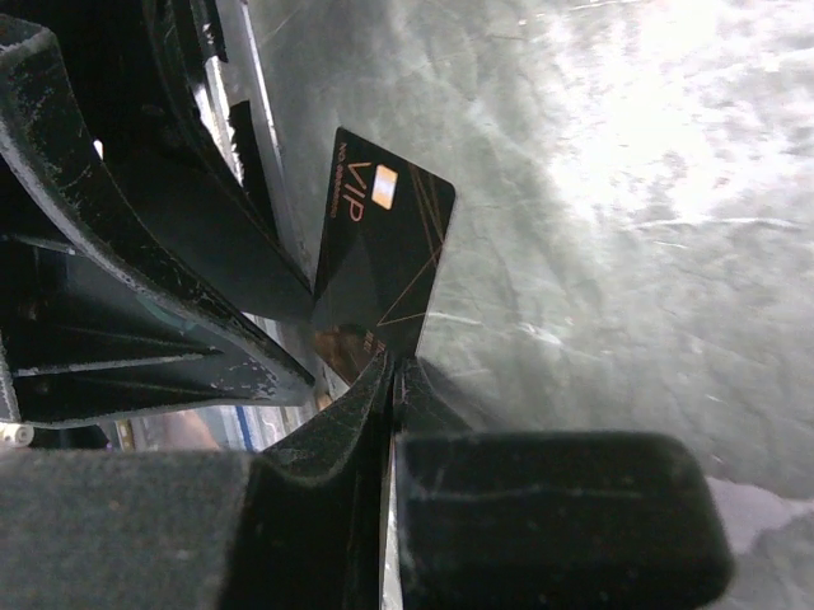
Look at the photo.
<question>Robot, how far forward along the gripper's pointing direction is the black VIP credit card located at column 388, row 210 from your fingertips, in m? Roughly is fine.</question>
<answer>0.03m</answer>
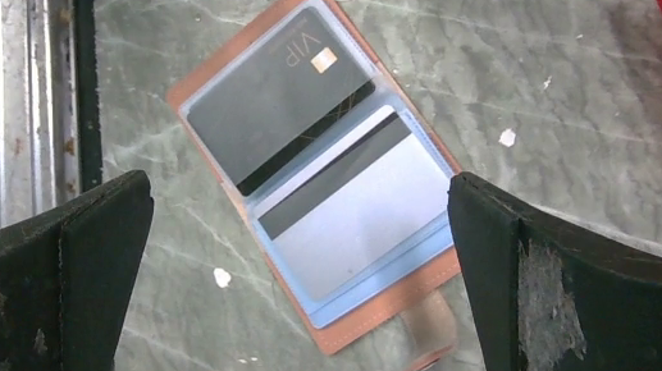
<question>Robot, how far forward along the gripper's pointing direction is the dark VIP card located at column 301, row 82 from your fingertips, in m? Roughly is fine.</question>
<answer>0.09m</answer>
